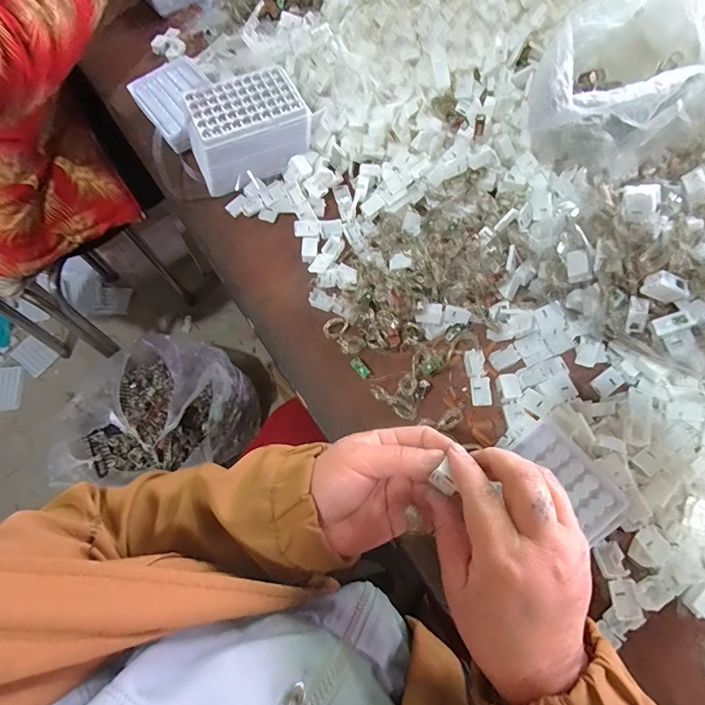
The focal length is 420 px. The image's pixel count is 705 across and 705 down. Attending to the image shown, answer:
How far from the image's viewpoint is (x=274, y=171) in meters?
0.532

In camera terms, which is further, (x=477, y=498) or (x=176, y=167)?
(x=176, y=167)

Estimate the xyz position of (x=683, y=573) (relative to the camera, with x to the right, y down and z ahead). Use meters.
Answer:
(0.265, 0.177, 0.338)

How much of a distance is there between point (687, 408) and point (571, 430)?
106 millimetres

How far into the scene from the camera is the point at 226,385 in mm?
957

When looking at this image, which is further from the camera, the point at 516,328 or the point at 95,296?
the point at 95,296

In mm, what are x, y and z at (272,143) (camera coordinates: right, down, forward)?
(-95, -246, 496)

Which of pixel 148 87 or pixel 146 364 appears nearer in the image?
pixel 148 87

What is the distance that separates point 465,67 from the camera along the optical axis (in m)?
0.505

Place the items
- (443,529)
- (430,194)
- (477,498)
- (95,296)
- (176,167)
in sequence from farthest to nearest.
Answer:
(95,296) > (176,167) > (430,194) > (443,529) > (477,498)

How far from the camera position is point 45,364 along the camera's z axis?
4.291ft

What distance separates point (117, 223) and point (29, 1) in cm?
32.6

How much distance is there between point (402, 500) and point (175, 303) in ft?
4.031

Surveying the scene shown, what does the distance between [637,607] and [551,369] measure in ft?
0.669

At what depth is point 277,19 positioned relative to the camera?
615 mm

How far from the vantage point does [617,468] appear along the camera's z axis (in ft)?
1.190

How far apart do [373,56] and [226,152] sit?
0.250 meters

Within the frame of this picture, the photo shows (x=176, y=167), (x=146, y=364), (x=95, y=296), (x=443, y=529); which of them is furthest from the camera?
(x=95, y=296)

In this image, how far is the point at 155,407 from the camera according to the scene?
3.168ft

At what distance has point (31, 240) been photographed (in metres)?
0.705

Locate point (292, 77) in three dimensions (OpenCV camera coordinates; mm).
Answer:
(-82, -381, 582)

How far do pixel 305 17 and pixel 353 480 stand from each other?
0.651m

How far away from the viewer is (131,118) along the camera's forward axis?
61.3 centimetres
